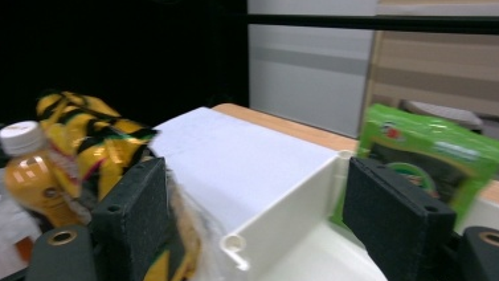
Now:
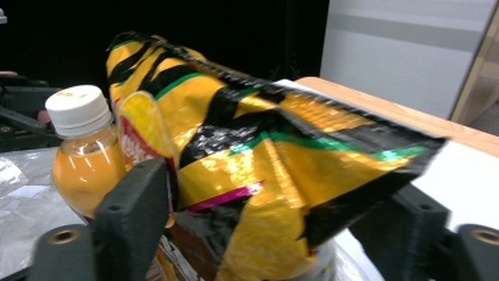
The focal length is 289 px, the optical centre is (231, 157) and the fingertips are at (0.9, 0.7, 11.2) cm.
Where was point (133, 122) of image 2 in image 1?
[54, 140]
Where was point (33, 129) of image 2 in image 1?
out of view
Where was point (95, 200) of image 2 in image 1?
[38, 195]
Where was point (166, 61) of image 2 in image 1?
[68, 107]
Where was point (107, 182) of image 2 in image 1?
[44, 181]
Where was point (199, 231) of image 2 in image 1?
[88, 187]
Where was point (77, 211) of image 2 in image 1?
[24, 206]
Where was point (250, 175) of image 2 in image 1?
[102, 155]
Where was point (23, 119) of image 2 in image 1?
out of view
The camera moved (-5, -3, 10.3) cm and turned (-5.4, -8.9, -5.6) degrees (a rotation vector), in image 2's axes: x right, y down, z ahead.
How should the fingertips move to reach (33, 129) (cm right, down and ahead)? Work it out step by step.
Match in image 1: out of view, so can't triangulate
Estimated depth ≈ 20.9 cm
Right of the camera = (x - centre x) × depth / focal length = (33 - 231) × 20.9 / 289 = -14.3 cm
Down from the camera = (y - centre y) × depth / focal length = (129 - 157) × 20.9 / 289 = -2.0 cm
From the fingertips = (right, down, depth) - fingertips = (-14.3, -2.0, 20.9) - (0.9, 0.7, 11.2) = (-15.2, -2.7, 9.7) cm
Is that point where the fingertips would close? no
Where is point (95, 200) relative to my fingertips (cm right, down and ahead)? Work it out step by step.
Match in image 1: (38, 195)
Lens distortion: small
Corrected for the turn = (38, 195) rotated by (5.4, 8.9, 5.6) degrees = (97, 150)
Parallax in y = 150 - 200 = -50 px
Pixels from centre = 150 - 157 = -7 px
Depth = (focal length × move down - pixels from centre × move ahead) / parallax = (289 × (-3) - (-7) × 10.3) / (-50) = (-867 - (-72.1)) / (-50) = -794.9 / (-50) = 15.9 cm
Right of the camera = (x - centre x) × depth / focal length = (95 - 231) × 15.9 / 289 = -7.5 cm
Down from the camera = (y - centre y) × depth / focal length = (200 - 157) × 15.9 / 289 = 2.4 cm
From the fingertips = (right, down, depth) - fingertips = (-7.5, 2.4, 15.9) - (0.9, 0.7, 11.2) = (-8.4, 1.7, 4.7) cm
Is that point where the fingertips would close? no
